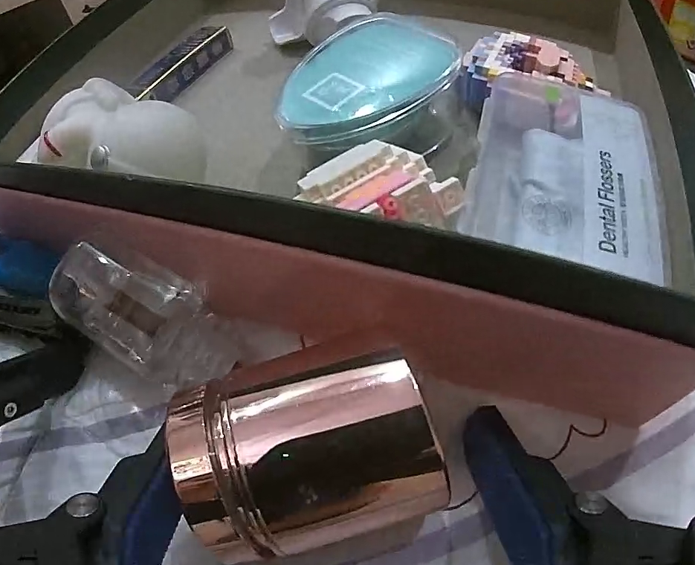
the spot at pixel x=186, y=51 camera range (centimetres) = 21.1
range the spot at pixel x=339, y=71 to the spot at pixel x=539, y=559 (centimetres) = 15.0
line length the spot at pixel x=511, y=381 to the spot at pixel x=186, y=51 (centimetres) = 22.0
